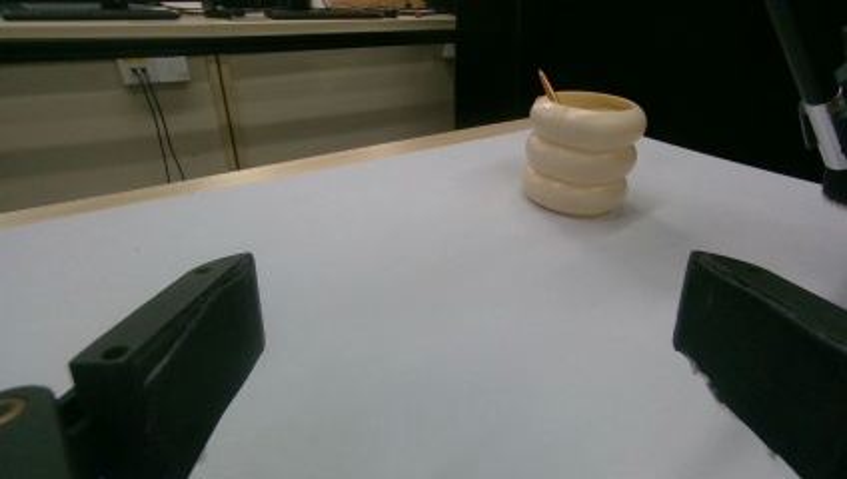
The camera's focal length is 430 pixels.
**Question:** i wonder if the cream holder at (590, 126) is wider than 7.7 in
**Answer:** No

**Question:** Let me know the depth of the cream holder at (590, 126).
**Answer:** Around 36.5 cm

